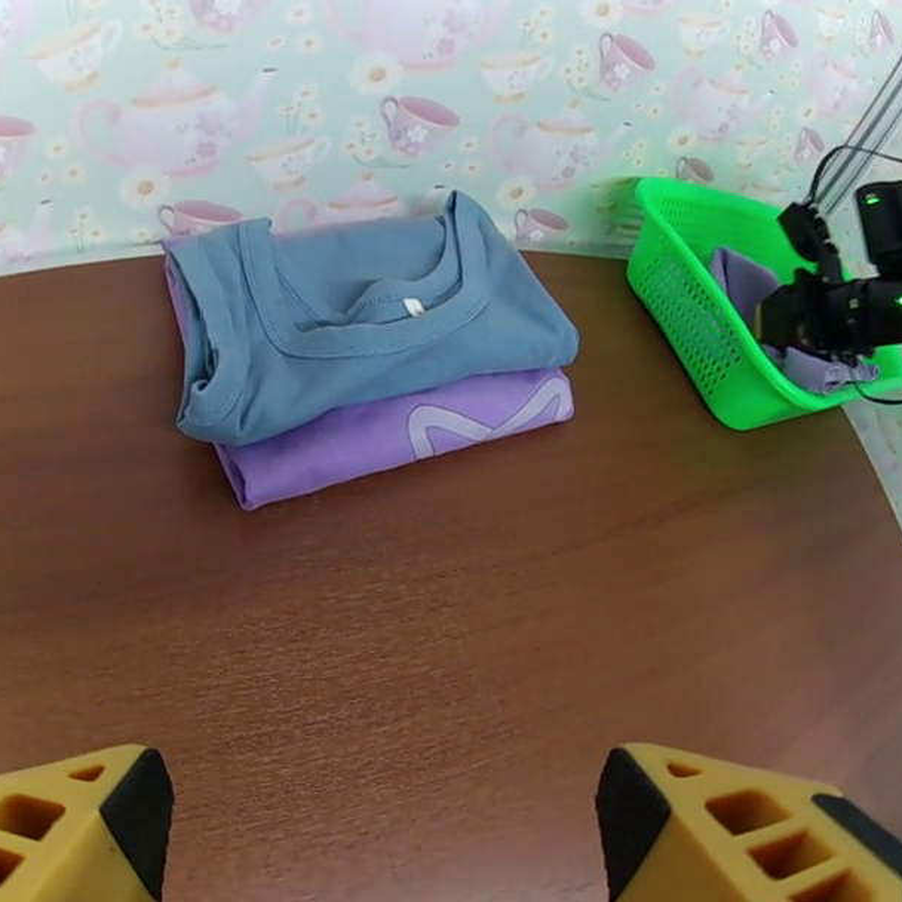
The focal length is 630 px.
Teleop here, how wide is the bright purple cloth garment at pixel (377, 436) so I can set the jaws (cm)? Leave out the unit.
3.8
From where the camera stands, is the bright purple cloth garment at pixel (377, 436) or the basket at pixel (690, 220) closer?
bright purple cloth garment
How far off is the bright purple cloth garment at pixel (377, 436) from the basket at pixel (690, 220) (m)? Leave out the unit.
0.432
